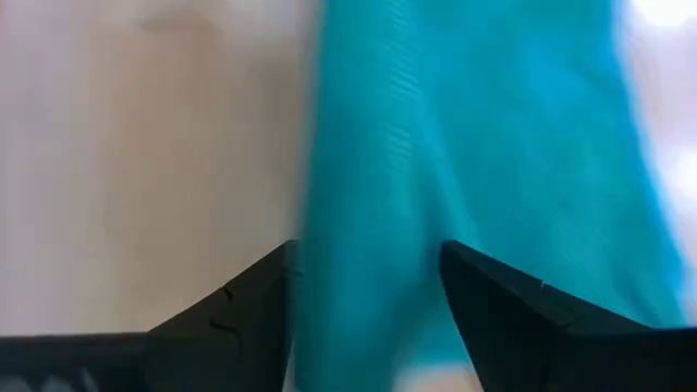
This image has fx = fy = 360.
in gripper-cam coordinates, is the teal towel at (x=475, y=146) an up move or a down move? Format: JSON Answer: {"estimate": "up"}
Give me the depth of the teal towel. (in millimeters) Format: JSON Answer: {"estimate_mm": 130}
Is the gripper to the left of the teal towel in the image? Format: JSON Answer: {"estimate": true}
